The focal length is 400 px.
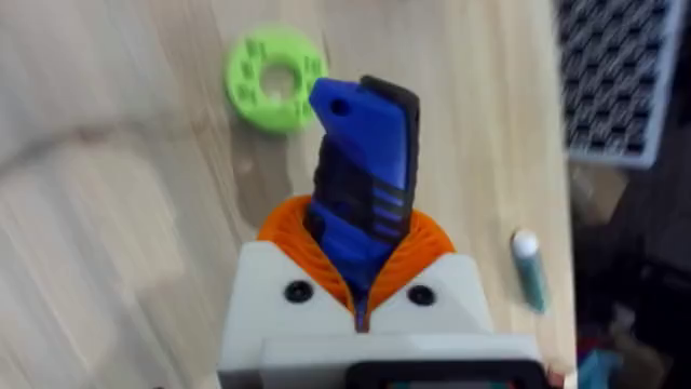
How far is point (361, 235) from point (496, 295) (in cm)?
45.9

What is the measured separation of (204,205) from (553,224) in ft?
1.612

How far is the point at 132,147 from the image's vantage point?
31.2cm

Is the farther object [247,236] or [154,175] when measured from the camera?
[247,236]

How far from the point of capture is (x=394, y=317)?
4.70 inches

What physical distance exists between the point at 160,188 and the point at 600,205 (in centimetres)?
226.0

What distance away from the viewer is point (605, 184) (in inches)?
78.29

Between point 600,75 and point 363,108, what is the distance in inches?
57.55

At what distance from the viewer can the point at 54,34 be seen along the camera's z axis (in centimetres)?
27.8

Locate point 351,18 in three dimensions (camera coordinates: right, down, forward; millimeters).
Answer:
(1, -163, 378)

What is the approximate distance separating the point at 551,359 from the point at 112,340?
0.648 metres

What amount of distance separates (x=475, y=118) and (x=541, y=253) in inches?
9.91

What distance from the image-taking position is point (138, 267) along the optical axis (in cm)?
33.1

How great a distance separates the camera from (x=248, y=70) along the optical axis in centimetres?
32.4

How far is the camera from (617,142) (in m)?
1.290

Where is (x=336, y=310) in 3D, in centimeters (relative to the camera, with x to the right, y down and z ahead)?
(-0.4, 3.7, 12.1)

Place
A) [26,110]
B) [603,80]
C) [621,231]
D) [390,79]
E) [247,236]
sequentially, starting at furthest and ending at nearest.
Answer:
[621,231], [603,80], [390,79], [247,236], [26,110]

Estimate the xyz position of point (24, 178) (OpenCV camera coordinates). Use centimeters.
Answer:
(-23.5, -0.7, 28.5)

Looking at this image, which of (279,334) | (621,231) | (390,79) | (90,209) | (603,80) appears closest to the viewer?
(279,334)

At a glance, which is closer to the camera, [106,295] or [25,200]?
[25,200]

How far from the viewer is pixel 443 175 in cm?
46.6

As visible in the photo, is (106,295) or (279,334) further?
(106,295)

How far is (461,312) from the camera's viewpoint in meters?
0.121
